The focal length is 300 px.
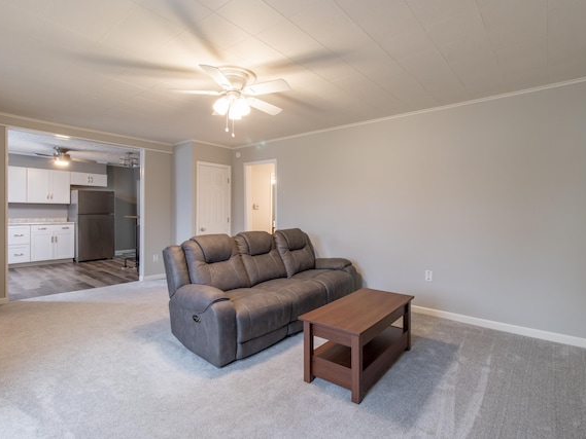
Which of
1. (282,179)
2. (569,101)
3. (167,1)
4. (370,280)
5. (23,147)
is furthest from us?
(23,147)

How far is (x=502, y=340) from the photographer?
9.41 feet

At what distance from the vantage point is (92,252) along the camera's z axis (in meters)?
7.42

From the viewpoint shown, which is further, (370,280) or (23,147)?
(23,147)

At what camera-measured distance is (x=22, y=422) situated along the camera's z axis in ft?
6.01

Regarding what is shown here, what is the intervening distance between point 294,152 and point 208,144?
5.45 ft

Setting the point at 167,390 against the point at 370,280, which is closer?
the point at 167,390

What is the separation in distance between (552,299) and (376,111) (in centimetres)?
270

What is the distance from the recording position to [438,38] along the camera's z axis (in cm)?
211

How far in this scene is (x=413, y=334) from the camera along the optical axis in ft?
10.0

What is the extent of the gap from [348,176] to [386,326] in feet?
7.90

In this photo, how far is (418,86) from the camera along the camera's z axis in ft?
9.65

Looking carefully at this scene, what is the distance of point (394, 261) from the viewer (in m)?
3.89

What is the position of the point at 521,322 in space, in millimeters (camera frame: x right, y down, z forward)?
(2323, 1044, 3013)

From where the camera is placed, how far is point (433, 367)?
2399 millimetres

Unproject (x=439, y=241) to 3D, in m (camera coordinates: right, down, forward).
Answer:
(1.73, 0.25, 3.53)

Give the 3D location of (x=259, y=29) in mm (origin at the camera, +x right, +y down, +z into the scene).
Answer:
(-223, -1269, 2024)

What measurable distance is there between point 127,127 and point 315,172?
2893 millimetres

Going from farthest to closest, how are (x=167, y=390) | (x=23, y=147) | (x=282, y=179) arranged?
(x=23, y=147)
(x=282, y=179)
(x=167, y=390)

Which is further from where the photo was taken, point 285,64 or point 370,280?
point 370,280

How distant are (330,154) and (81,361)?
3715 millimetres

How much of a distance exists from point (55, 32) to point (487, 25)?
2.90 meters

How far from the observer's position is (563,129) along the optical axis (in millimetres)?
2778
